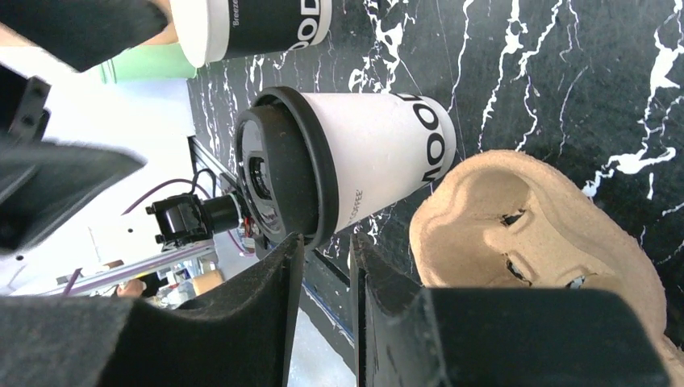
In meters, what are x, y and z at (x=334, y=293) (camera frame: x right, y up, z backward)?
(-0.010, -0.118, -0.426)

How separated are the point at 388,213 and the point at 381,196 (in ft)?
0.369

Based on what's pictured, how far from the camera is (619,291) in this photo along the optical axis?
12.7 centimetres

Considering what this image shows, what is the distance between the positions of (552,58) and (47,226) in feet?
0.822

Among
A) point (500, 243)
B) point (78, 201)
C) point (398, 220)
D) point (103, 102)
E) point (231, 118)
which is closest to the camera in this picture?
point (78, 201)

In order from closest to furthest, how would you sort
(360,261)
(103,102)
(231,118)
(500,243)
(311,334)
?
1. (360,261)
2. (500,243)
3. (311,334)
4. (231,118)
5. (103,102)

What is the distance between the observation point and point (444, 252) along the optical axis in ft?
0.684

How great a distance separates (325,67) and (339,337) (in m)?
0.317

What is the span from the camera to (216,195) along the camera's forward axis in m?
0.766

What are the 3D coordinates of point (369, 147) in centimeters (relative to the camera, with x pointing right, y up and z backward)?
(1.4, 2.5, -17.7)

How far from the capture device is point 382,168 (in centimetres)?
18.3

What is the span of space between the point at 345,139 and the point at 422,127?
6.0 centimetres

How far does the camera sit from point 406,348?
0.159ft

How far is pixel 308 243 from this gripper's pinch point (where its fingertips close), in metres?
0.032

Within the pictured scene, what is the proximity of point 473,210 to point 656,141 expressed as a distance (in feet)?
0.261

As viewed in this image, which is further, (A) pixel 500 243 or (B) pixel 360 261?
(A) pixel 500 243

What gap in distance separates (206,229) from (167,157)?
33.9 cm

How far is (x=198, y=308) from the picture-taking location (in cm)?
6.8

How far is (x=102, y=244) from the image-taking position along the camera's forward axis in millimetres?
492

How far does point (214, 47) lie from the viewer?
0.248 meters

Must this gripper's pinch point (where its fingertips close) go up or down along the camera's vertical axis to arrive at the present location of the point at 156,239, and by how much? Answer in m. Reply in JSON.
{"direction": "down", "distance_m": 0.046}

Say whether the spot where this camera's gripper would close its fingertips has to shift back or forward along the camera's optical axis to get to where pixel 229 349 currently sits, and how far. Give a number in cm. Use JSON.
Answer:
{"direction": "back", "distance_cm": 9.2}

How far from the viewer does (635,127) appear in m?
0.149

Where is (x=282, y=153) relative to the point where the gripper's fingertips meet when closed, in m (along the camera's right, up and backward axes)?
(-0.019, 0.037, -0.006)

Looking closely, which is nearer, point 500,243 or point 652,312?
point 652,312

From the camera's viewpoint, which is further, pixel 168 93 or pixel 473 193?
pixel 168 93

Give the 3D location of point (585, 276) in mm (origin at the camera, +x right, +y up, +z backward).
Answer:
(120, -40, -171)
